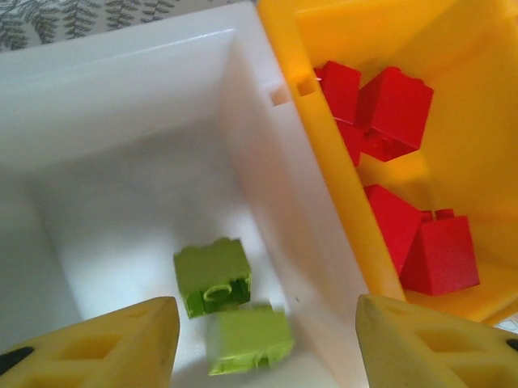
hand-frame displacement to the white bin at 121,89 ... left: 6 centimeters / up: 6 centimeters / forward: 6 centimeters
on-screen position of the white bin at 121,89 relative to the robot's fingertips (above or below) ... above
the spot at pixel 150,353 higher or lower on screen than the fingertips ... lower
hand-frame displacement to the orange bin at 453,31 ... right: 9 centimeters / up: 8 centimeters / forward: 11 centimeters
